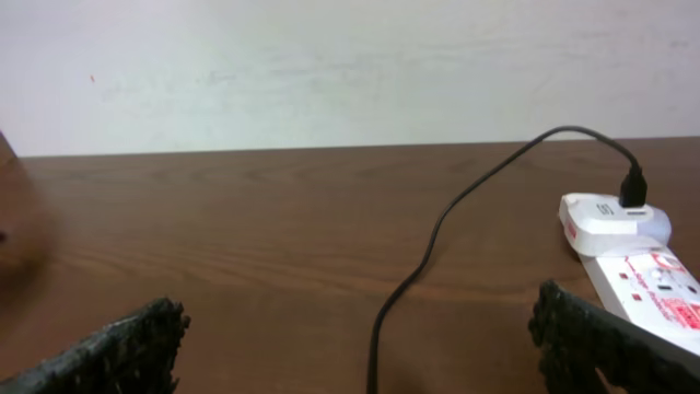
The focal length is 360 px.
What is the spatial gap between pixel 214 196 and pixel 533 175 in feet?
1.513

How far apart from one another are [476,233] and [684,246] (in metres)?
0.184

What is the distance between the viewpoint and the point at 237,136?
68.4 cm

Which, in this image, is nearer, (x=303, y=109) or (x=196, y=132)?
(x=303, y=109)

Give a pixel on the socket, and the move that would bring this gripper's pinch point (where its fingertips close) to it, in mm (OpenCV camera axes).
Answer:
(640, 268), offset (235, 24, 186)

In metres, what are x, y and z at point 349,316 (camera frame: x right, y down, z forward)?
(0.002, 0.107, 0.313)

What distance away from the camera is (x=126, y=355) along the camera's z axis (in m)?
0.073

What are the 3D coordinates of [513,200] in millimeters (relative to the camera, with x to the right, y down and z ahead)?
(203, 7, 430)

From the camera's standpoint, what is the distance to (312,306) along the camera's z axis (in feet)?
1.080

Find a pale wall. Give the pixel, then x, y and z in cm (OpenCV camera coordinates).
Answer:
[328, 66], at (-2.9, -20.9, 57.3)

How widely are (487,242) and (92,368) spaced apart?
0.364m

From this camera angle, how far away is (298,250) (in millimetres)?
406

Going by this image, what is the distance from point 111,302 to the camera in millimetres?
371

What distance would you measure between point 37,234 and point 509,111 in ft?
2.401

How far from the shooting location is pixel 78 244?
0.481 meters

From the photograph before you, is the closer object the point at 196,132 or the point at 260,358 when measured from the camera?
the point at 260,358

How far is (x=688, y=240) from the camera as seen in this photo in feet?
1.099

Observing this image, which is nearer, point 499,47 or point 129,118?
point 499,47

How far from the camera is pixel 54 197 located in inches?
24.91
